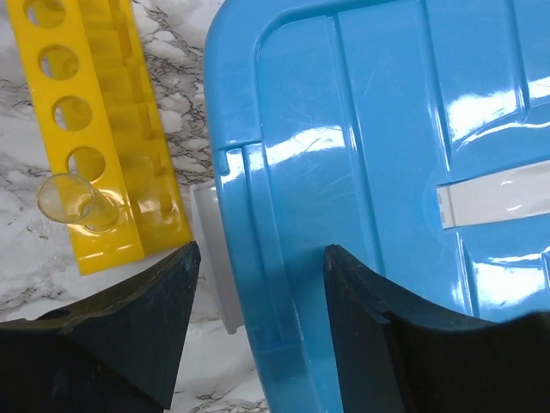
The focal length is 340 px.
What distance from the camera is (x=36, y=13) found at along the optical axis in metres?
0.21

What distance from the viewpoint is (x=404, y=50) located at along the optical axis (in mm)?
151

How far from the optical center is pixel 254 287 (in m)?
0.14

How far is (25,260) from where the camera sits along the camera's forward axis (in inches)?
10.59

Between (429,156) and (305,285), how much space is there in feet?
0.27

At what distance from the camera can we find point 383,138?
152mm

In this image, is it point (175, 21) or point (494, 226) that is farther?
point (175, 21)

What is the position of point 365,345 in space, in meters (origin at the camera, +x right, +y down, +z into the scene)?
(0.022, 0.034, 0.084)

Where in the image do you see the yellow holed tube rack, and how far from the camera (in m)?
[94, 129], 0.209 m

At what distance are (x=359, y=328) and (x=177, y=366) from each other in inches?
2.79

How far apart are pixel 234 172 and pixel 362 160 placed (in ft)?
0.19

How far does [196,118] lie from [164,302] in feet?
0.81

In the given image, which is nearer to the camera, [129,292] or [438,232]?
[129,292]

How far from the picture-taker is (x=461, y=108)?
0.15 m

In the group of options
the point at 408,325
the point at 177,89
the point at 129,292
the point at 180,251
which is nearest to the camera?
the point at 408,325

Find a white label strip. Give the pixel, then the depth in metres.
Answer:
(494, 202), 0.159 metres

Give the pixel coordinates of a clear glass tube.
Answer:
[73,198]

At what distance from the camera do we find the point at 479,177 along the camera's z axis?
0.518 feet

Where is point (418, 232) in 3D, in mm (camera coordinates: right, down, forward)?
(66, 10, 156)

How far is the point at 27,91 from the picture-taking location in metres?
0.28
